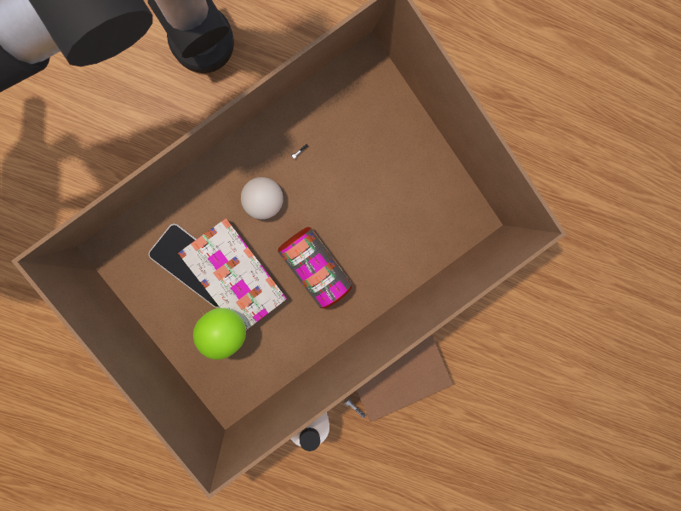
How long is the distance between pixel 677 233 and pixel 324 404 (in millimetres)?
707

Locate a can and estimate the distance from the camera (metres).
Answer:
[315, 267], 0.929 metres

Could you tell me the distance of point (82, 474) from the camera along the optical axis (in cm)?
99.7

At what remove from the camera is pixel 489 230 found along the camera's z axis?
3.339 feet

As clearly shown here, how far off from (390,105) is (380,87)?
1.31 inches

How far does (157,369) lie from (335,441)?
33.4 cm

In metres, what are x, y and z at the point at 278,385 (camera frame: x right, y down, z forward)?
(-0.105, 0.221, 1.010)

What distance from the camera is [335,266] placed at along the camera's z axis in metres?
0.95

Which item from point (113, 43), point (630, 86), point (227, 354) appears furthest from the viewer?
point (630, 86)

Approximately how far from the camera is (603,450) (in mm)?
1084

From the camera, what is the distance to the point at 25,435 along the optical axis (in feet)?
3.22

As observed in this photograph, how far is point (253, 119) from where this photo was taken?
0.96 m

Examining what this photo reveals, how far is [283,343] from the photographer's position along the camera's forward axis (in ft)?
3.29

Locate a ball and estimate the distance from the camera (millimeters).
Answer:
[261,198], 909 millimeters

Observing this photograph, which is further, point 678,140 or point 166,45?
point 678,140

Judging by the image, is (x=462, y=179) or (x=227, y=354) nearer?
(x=227, y=354)

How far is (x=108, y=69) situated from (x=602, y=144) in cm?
82.8

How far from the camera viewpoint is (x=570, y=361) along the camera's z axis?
1060 millimetres

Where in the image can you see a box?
(232, 273)

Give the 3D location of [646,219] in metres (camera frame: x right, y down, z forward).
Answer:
(0.539, -0.064, 1.046)
